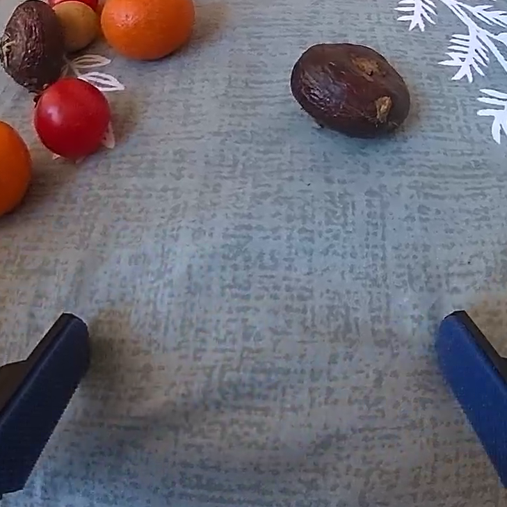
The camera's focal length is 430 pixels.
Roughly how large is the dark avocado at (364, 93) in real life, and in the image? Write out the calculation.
Real span ~ 4.1 cm
Edges: (291, 69), (410, 109)
Span in pixels = sqrt((410 - 291)**2 + (109 - 69)**2) = 126 px
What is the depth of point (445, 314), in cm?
11.0
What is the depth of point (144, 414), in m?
0.10
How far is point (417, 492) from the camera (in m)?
0.08
